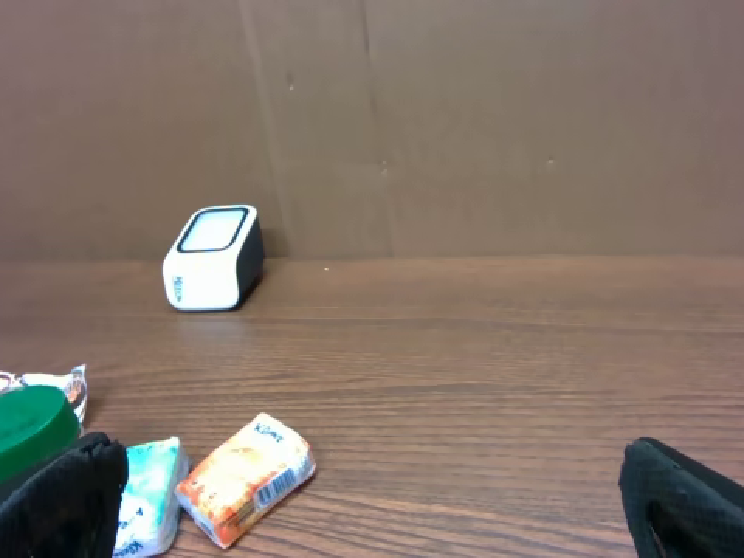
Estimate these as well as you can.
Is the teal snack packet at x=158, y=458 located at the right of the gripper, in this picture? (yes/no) No.
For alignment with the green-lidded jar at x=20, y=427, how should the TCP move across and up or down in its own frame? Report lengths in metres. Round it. 0.21 metres to the left; 0.12 metres down.
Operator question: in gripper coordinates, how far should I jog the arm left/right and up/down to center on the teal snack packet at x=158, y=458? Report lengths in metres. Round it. 0.15 metres to the left; 0.17 metres down.
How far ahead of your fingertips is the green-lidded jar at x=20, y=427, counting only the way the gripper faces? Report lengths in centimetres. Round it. Approx. 15 centimetres.
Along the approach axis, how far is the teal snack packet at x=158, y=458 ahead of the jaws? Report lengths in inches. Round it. Approx. 7 inches.
